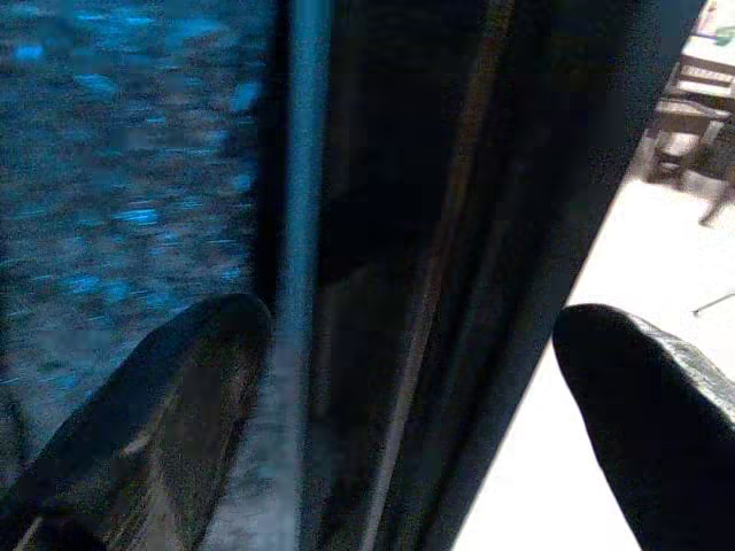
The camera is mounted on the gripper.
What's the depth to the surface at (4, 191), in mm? ~93 mm
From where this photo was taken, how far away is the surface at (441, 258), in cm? ~10.1 cm
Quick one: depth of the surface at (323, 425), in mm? ~144 mm
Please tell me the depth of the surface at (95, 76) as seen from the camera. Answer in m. ~0.082 m
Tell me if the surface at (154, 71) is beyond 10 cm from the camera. no
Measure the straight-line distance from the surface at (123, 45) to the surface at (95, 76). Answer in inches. ~0.3 in
